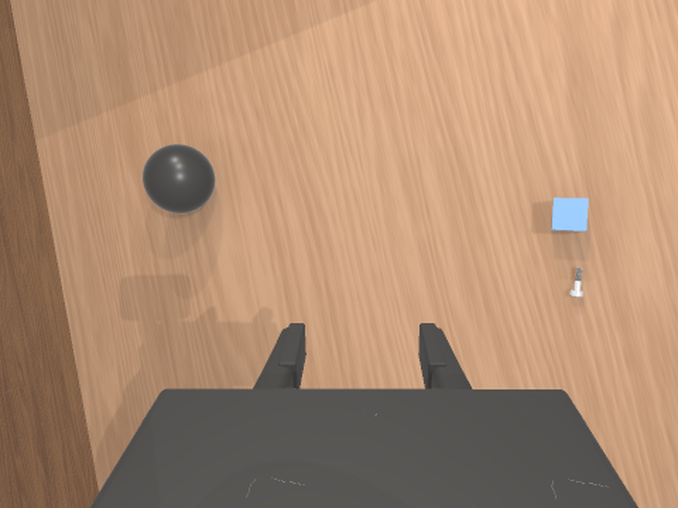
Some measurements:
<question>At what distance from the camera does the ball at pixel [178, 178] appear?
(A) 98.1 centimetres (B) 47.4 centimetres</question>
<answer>B</answer>
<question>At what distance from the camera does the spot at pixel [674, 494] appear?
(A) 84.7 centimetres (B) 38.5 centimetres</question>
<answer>B</answer>
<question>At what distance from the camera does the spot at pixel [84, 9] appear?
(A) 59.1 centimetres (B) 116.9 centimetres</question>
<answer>A</answer>
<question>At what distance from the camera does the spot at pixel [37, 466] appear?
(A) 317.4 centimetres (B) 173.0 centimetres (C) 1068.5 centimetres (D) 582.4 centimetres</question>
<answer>B</answer>
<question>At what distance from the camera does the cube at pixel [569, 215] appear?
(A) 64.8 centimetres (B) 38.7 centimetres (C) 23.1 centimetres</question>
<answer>B</answer>
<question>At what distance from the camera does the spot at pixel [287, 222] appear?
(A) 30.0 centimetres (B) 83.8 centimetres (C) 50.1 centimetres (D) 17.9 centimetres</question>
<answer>C</answer>
